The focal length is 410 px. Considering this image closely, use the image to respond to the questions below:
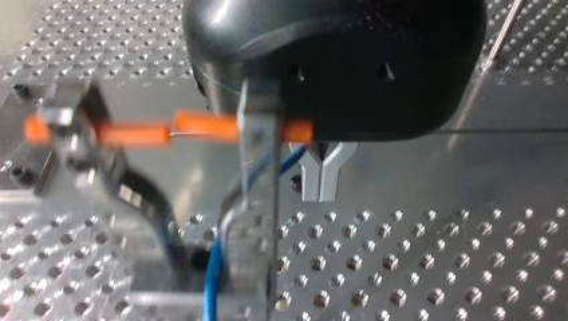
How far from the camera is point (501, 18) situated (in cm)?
38.7

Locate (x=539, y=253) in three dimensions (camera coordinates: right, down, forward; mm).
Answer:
(142, 46, 231)

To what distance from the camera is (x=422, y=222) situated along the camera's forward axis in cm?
24.3

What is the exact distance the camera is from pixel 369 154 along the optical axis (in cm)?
27.6

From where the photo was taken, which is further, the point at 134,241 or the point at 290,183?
the point at 290,183

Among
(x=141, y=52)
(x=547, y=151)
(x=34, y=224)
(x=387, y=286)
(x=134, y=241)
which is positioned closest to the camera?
(x=134, y=241)

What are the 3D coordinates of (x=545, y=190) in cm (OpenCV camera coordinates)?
(16.4, 1.1, 26.0)

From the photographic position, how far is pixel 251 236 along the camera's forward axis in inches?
3.05

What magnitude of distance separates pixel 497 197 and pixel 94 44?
335 millimetres

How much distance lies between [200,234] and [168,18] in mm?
237

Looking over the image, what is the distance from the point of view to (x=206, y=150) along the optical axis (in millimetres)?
276

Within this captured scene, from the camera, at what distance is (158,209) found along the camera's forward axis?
7.2 centimetres

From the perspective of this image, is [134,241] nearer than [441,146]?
Yes

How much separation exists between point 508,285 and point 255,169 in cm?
20.7

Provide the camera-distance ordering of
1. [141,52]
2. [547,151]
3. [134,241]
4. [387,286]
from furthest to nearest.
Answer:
[141,52] → [547,151] → [387,286] → [134,241]

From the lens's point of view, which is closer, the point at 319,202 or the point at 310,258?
the point at 310,258

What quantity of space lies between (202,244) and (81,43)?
0.234m

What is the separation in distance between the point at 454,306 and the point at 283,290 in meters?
0.089

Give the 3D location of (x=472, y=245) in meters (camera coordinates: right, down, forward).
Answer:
(0.105, 0.041, 0.234)

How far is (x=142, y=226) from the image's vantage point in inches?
2.82

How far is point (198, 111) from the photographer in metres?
0.300

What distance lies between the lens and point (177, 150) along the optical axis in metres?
0.275

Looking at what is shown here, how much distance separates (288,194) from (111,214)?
18.6 centimetres
